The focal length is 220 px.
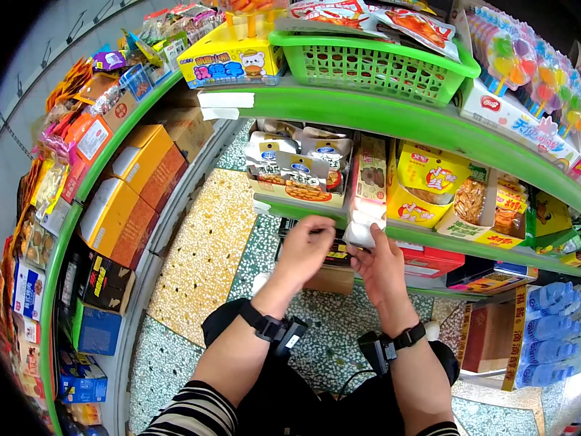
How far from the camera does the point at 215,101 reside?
23.5cm

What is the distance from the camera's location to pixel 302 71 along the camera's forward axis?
185mm

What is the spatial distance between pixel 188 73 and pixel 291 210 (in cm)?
32.4

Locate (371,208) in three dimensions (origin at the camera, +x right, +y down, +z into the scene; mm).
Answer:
(139, -16, 366)

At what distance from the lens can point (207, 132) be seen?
39.05 inches

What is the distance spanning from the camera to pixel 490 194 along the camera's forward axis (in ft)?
1.017

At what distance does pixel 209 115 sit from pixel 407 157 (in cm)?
27.8

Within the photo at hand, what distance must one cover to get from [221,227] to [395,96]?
3.030 ft

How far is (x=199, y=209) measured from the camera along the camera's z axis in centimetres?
103.4

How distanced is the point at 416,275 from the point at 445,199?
38.5 centimetres

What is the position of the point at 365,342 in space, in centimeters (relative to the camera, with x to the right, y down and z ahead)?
(10.1, 17.4, 26.3)

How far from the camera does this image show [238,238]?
3.131 ft

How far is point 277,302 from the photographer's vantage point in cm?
29.2

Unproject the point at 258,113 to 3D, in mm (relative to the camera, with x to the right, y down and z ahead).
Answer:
(-40, -125, 248)

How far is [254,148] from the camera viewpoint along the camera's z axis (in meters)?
0.374

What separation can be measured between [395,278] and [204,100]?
352mm

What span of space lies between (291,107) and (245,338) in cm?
29.9

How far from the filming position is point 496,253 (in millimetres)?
359
